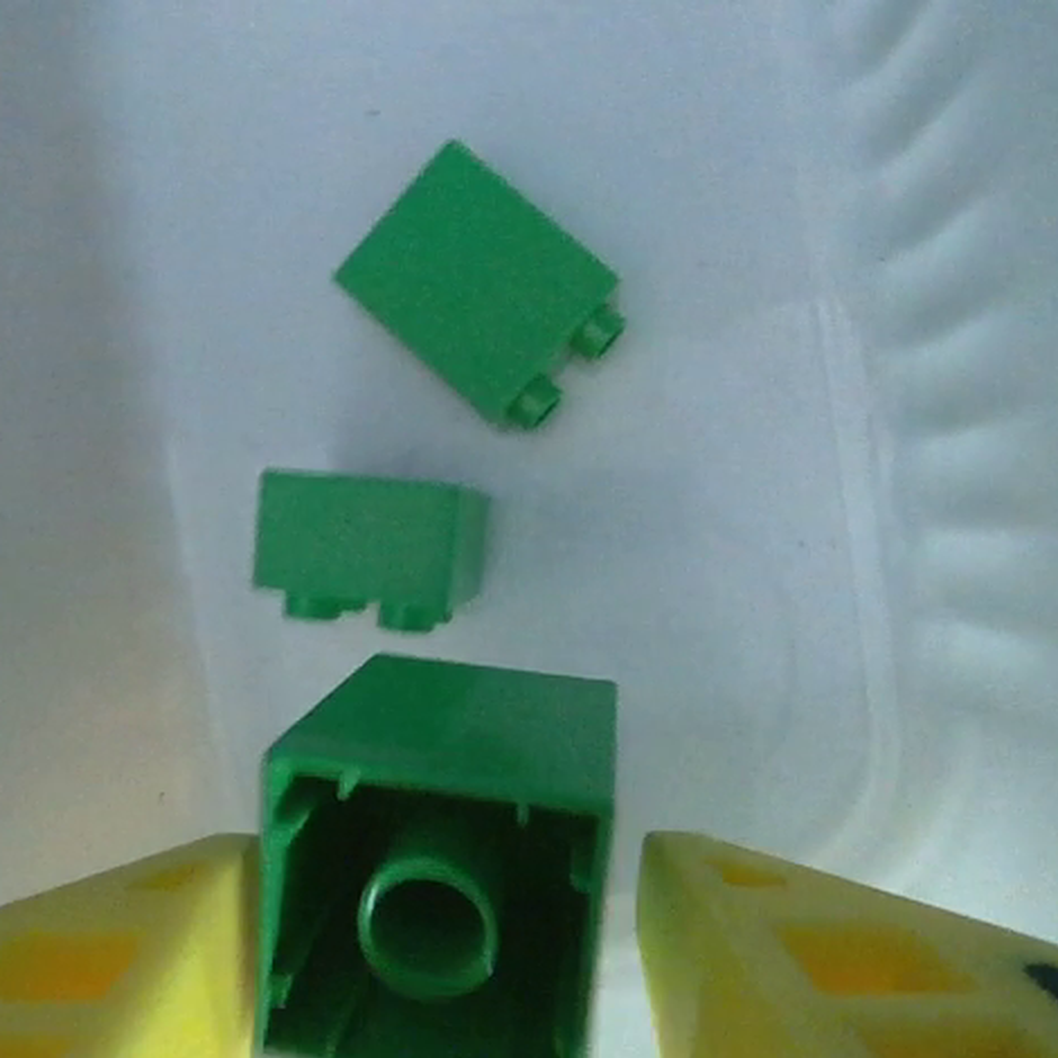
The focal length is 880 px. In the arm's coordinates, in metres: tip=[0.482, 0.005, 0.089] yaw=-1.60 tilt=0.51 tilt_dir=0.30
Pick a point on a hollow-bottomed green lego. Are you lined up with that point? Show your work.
Hollow-bottomed green lego: pixel (446, 759)
Going straight down, the gripper lands at: (450, 876)
Gap right in the picture ≈ 0.002 m
Gap up in the picture ≈ 0.014 m
Picture right, in the arm's axes = (cos(yaw), sin(yaw)) = (cos(-1.60), sin(-1.60)) = (-0.029, -1.000)
Picture up, in the arm's axes = (-sin(yaw), cos(yaw)) = (1.000, -0.029)
Move = gap right × picture right + gap up × picture up = 0.002 × (-0.029, -1.000) + 0.014 × (1.000, -0.029) = (0.014, -0.002) m
Target = tip + move = (0.482, 0.005) + (0.014, -0.002) = (0.496, 0.003) m
Length of the move = √(0.014² + (-0.002)²) = 0.014 m
Lined up (within 0.02 m)? 0.014 < 0.02, so yes
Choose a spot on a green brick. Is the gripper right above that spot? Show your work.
Green brick: pixel (341, 541)
Going straight down, the gripper lands at: (450, 876)
Gap right in the picture ≈ -0.024 m
Gap up in the picture ≈ 0.037 m
Picture right, in the arm's axes = (cos(yaw), sin(yaw)) = (cos(-1.60), sin(-1.60)) = (-0.029, -1.000)
Picture up, in the arm's axes = (-sin(yaw), cos(yaw)) = (1.000, -0.029)
Move = gap right × picture right + gap up × picture up = -0.024 × (-0.029, -1.000) + 0.037 × (1.000, -0.029) = (0.038, 0.023) m
Target = tip + move = (0.482, 0.005) + (0.038, 0.023) = (0.520, 0.028) m
Length of the move = √(0.038² + 0.023²) = 0.044 m
Lined up (within 0.02 m)? 0.044 ≥ 0.02, so no
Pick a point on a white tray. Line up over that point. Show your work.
White tray: pixel (836, 512)
Going straight down, the gripper lands at: (450, 876)
Gap right in the picture ≈ 0.056 m
Gap up in the picture ≈ 0.042 m
Picture right, in the arm's axes = (cos(yaw), sin(yaw)) = (cos(-1.60), sin(-1.60)) = (-0.029, -1.000)
Picture up, in the arm's axes = (-sin(yaw), cos(yaw)) = (1.000, -0.029)
Move = gap right × picture right + gap up × picture up = 0.056 × (-0.029, -1.000) + 0.042 × (1.000, -0.029) = (0.040, -0.057) m
Target = tip + move = (0.482, 0.005) + (0.040, -0.057) = (0.522, -0.052) m
Length of the move = √(0.040² + (-0.057)²) = 0.070 m
Already lined up (within 0.02 m)? 0.070 ≥ 0.02, so no
